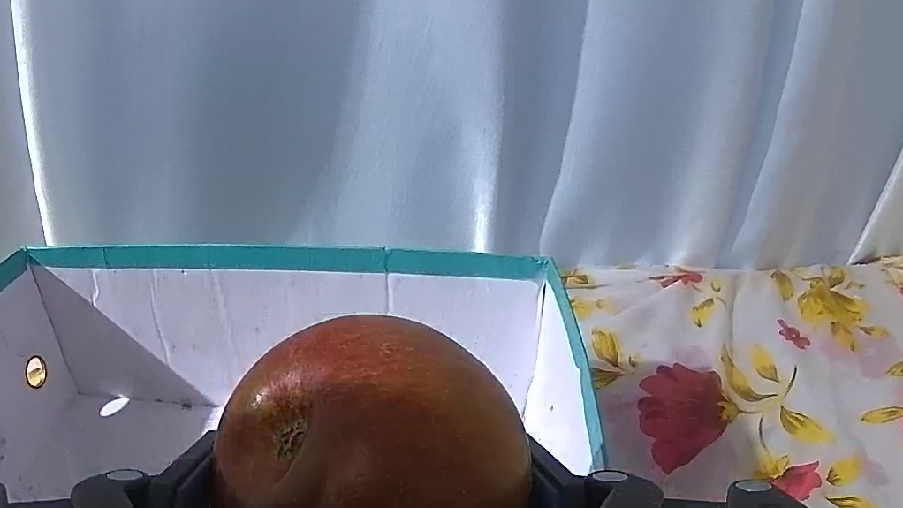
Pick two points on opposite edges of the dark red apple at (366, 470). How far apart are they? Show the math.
Physical span ≈ 5.3 cm
Edge pixels: (214, 466), (530, 476)
Span in pixels = sqrt((530 - 214)^2 + (476 - 466)^2) = 316 px
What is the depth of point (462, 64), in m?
0.381
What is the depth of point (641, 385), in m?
0.370
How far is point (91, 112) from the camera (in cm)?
37.0
